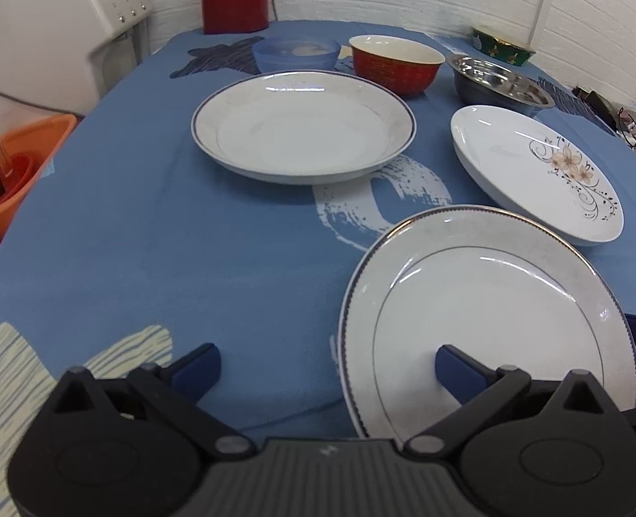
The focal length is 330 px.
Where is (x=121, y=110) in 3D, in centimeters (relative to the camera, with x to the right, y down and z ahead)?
(-23.4, -17.6, 31.5)

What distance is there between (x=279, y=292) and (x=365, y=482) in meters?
0.13

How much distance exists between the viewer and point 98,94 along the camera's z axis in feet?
1.57

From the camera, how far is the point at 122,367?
143 mm

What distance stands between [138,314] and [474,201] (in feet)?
0.79

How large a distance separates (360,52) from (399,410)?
32.5 cm

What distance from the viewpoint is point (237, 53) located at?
0.43 meters

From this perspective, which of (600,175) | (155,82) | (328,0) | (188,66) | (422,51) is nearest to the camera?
(600,175)

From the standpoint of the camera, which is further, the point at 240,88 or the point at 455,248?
the point at 240,88

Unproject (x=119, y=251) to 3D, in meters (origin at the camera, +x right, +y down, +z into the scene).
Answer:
(-0.129, -0.006, 0.188)

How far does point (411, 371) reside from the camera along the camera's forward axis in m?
0.14

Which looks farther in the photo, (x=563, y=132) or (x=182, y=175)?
(x=563, y=132)

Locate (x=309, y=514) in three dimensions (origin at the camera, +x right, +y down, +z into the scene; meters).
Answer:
(-0.002, 0.040, 0.041)

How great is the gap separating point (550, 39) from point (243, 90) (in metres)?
0.90

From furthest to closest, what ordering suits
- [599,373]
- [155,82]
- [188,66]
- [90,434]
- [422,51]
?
[188,66], [155,82], [422,51], [599,373], [90,434]

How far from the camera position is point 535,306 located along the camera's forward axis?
0.16 metres

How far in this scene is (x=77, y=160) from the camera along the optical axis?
0.25 m

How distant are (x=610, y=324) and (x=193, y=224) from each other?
271 mm

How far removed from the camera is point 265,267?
0.607 ft

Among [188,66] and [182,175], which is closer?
[182,175]

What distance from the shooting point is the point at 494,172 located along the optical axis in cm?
24.6

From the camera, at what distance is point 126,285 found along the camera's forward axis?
173mm

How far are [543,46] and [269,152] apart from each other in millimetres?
915
